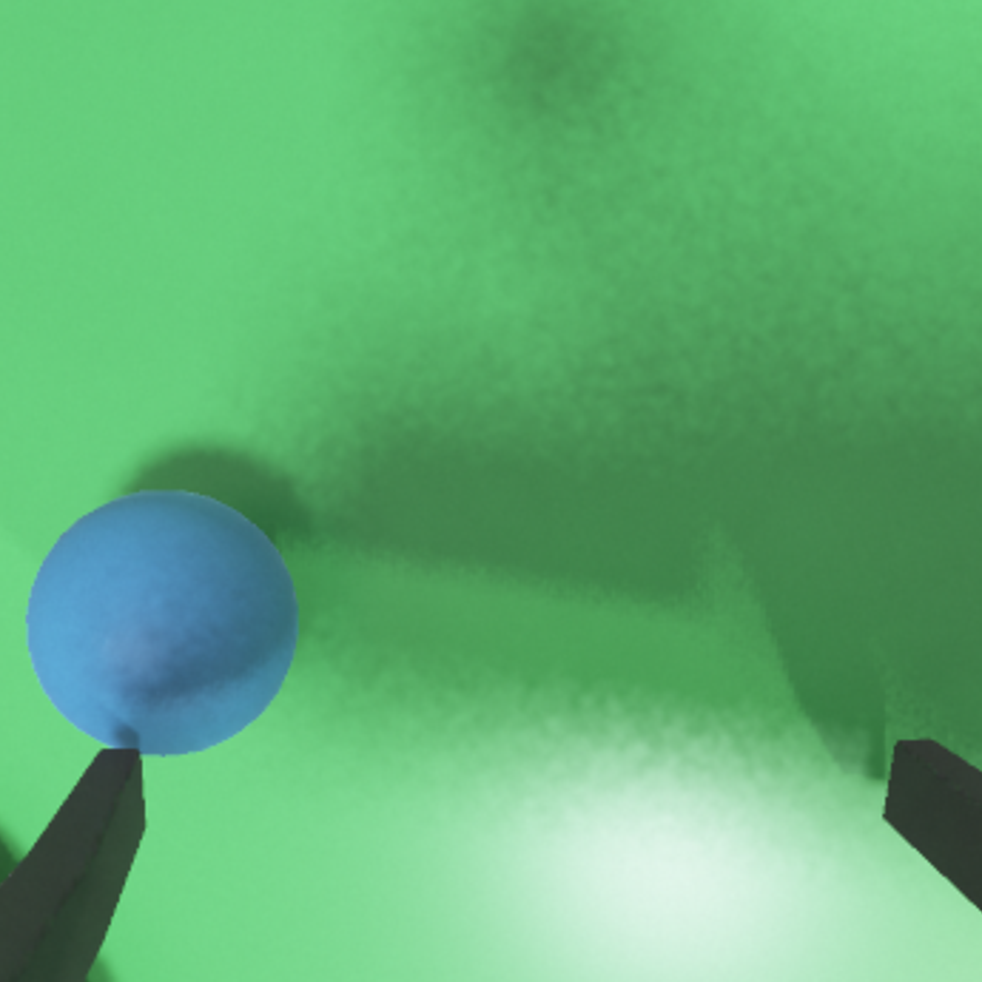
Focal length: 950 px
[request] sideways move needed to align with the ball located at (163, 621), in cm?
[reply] Left: 4.7 cm
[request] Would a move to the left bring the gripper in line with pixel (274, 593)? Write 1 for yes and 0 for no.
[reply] 1
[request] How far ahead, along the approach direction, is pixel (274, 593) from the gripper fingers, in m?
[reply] 0.013 m
